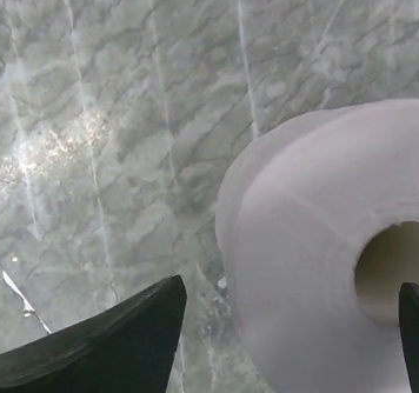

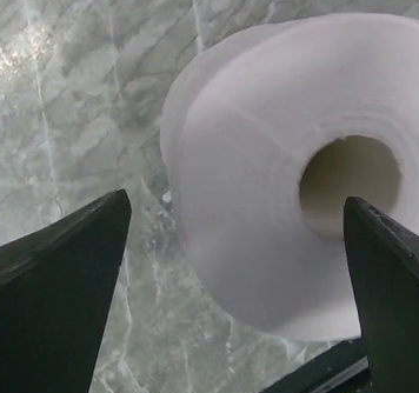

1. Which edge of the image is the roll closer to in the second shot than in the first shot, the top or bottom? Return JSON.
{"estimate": "top"}
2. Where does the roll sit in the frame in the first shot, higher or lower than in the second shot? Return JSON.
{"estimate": "lower"}
